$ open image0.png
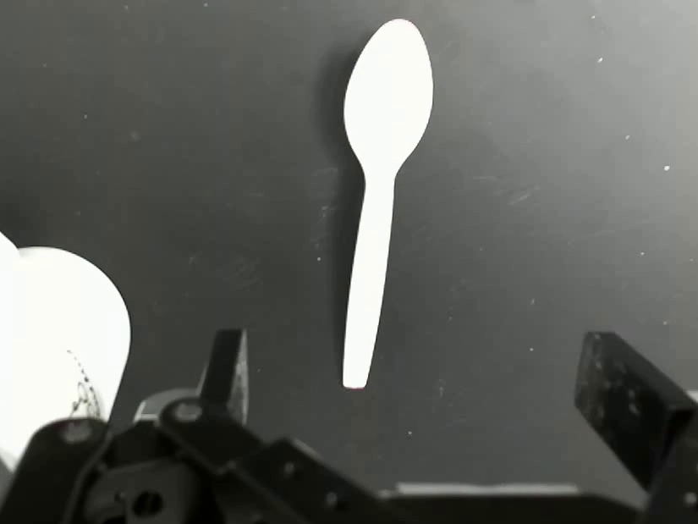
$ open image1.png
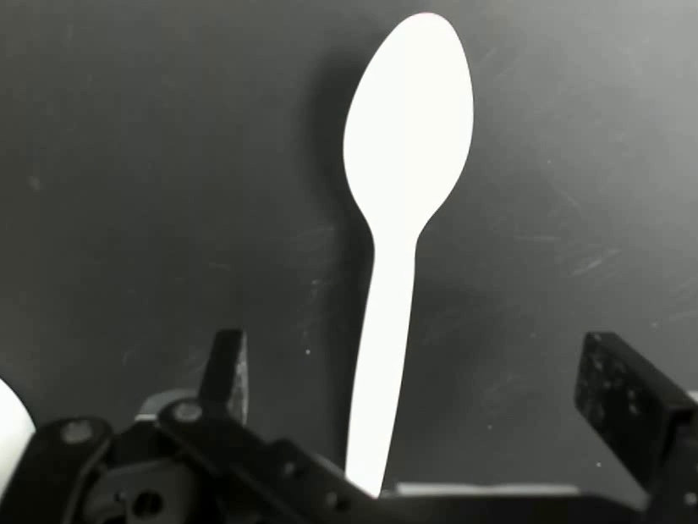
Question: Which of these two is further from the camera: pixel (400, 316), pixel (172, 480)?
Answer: pixel (400, 316)

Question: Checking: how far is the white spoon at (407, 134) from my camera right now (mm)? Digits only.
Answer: 155

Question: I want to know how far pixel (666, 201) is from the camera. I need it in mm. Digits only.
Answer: 182

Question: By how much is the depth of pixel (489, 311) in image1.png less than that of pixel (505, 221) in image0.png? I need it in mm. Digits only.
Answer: 75

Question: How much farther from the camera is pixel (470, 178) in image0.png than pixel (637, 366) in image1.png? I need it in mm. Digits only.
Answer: 109

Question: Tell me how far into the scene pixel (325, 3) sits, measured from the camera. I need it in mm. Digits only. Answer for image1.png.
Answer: 154

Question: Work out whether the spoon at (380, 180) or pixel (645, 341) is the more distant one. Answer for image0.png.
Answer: pixel (645, 341)

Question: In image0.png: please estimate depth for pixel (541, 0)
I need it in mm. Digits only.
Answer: 237

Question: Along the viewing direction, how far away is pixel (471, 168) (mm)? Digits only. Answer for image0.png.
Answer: 249

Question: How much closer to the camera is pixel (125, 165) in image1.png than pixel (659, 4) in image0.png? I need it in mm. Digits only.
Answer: 87

